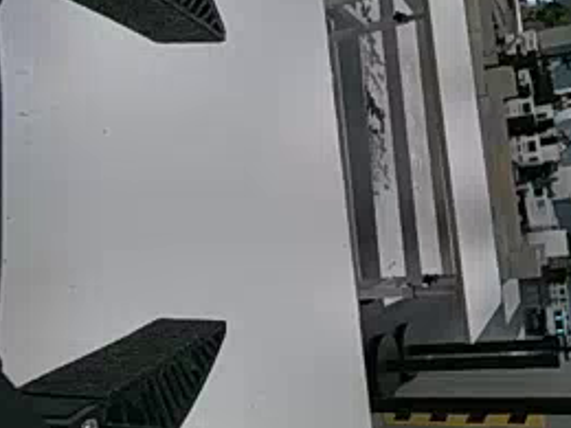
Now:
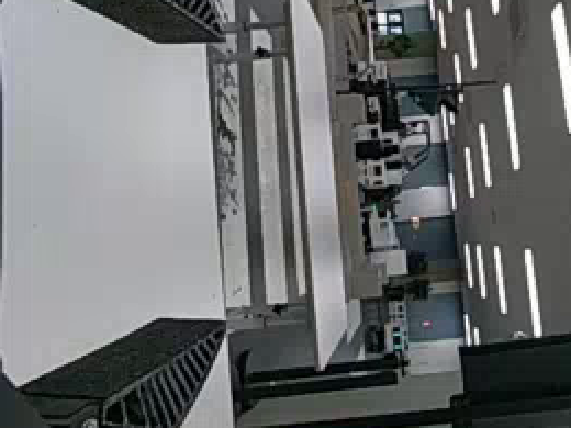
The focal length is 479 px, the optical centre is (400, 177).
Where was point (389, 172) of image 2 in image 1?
[545, 148]
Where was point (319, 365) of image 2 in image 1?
[470, 341]
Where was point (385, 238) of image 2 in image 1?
[543, 217]
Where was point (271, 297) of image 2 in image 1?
[425, 268]
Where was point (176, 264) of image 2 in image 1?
[292, 204]
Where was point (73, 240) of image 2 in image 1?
[159, 157]
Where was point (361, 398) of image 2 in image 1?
[521, 379]
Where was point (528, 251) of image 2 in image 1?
out of view
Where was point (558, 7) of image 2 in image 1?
out of view
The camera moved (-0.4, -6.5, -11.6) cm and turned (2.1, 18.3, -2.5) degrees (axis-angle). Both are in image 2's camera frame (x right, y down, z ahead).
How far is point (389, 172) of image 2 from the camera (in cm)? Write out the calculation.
Match in image 1: (545, 148)
Lens distortion: small
Without the rotation = (545, 148) rotated by (-2.1, -18.3, 2.5) degrees = (388, 169)
Shift in y = 169 − 172 = -3 px, too small to triangulate
Depth by eye ≈ 1022.9 cm
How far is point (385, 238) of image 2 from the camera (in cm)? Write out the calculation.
Match in image 1: (543, 217)
Lens distortion: small
Without the rotation = (543, 217) rotated by (-2.1, -18.3, 2.5) degrees = (384, 236)
Shift in y = 236 − 238 = -2 px, too small to triangulate
Depth by eye ≈ 1003.4 cm
